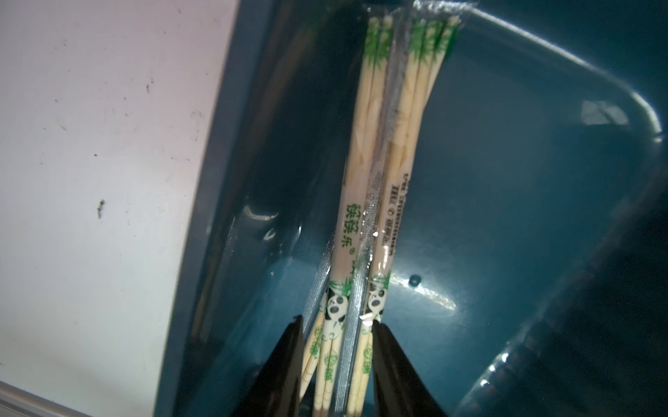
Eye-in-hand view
(1) Say the depth of the spot at pixel 165,214. A rough figure will do.
Solution: 12 centimeters
(2) I'm wondering how far the spot at pixel 470,77 is from the spot at pixel 513,395. A rough figure will do.
Solution: 15 centimeters
(3) Give an estimate of the distance between the spot at pixel 85,25 and the spot at pixel 403,301. A rough figure will do.
Solution: 19 centimeters
